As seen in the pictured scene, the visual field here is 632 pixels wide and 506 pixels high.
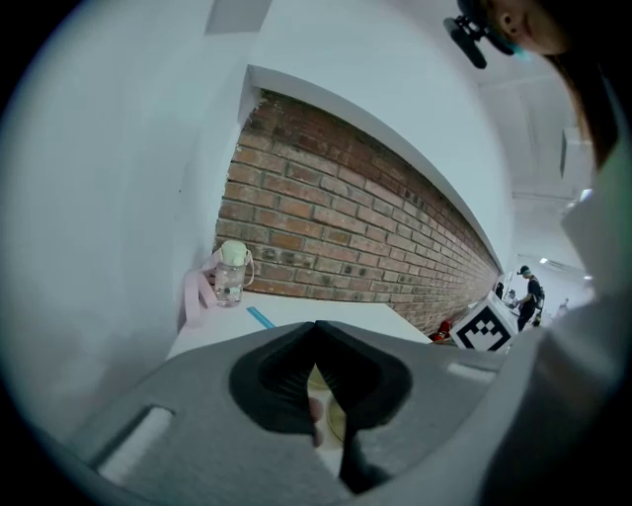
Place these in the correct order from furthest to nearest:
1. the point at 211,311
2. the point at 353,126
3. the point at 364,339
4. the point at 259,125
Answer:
the point at 353,126, the point at 259,125, the point at 211,311, the point at 364,339

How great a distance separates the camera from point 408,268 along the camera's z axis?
2.447ft

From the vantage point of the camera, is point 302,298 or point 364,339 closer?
point 364,339

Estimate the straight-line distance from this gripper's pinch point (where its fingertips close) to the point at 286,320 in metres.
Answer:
0.355

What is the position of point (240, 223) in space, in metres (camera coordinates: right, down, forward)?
(-0.239, -0.090, 0.443)

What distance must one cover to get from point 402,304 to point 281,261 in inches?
30.44

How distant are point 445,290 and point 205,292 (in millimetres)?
1567

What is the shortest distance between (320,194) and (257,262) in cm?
32.2

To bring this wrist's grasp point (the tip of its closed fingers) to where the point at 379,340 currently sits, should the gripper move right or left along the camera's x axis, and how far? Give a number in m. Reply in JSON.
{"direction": "right", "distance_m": 0.028}

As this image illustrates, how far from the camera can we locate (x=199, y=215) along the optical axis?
328 mm

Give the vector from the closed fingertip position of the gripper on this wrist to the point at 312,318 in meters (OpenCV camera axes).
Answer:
(-0.017, 0.166, 0.353)

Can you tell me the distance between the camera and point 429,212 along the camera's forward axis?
714mm

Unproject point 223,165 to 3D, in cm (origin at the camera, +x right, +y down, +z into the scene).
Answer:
(-27.1, -25.6, 36.5)

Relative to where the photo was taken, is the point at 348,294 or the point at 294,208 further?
the point at 348,294

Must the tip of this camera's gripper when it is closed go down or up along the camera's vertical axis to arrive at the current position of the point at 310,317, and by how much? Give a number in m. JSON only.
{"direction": "down", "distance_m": 0.164}

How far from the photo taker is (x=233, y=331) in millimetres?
307

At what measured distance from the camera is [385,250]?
0.658 meters

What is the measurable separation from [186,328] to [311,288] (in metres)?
0.429

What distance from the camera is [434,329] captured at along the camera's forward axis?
3.743 ft

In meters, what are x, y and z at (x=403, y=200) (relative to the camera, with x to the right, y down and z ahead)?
(0.419, -0.247, 0.630)

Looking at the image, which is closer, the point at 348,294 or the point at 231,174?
the point at 231,174

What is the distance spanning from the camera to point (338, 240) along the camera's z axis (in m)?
0.568

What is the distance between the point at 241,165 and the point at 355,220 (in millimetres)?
452

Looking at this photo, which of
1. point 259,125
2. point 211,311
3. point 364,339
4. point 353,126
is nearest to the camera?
point 364,339

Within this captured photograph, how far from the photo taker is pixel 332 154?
47.9 cm

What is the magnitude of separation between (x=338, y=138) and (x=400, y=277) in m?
0.723

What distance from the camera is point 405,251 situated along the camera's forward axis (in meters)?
0.708
